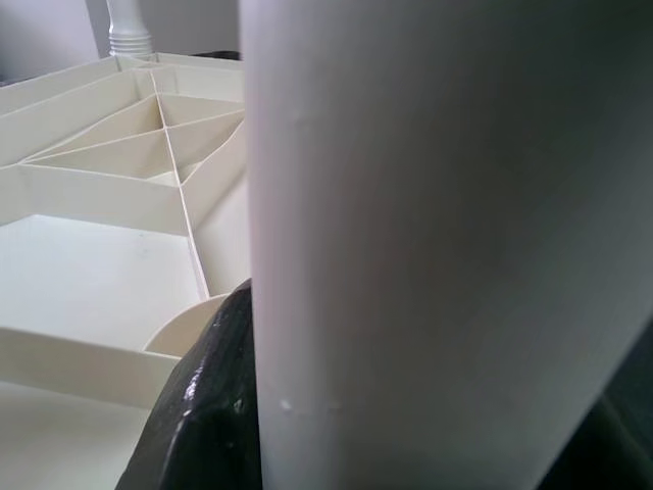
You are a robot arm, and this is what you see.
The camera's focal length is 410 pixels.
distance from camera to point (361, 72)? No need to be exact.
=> 4 cm.
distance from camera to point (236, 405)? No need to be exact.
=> 6 cm.
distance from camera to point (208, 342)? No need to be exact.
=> 6 cm.
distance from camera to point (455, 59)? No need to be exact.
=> 4 cm.
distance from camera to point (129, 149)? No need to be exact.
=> 31 cm.
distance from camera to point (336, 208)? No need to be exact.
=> 5 cm.
